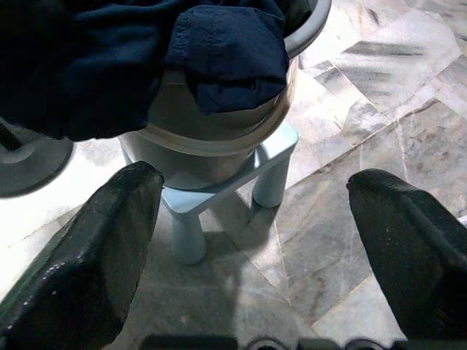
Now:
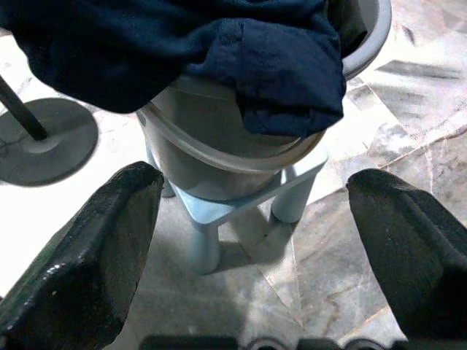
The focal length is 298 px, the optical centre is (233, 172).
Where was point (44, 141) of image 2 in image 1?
[17, 151]
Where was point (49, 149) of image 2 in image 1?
[24, 159]
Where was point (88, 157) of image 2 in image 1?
[66, 162]
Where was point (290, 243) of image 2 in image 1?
[273, 227]
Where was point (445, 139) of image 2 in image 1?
[413, 113]
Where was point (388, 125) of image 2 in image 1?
[359, 104]
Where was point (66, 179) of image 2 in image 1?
[45, 186]
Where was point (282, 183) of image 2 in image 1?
[256, 166]
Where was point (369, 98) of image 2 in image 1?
[339, 80]
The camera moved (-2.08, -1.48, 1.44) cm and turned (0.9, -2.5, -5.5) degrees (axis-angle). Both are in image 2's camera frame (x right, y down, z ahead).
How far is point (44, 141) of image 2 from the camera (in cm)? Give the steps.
Match in image 1: (17, 151)
Lens distortion: small
With the camera's turn undone = (17, 151) rotated by (-0.9, 2.5, 5.5) degrees = (39, 137)
Shift in x = 39 - 44 = -5 px, too small to triangulate
Depth by eye: about 80.4 cm
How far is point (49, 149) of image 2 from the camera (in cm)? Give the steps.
Match in image 1: (24, 159)
Lens distortion: small
With the camera's turn undone = (24, 159) rotated by (-0.9, 2.5, 5.5) degrees = (45, 145)
Shift in x = 45 - 49 = -4 px, too small to triangulate
Depth by eye: about 79.5 cm
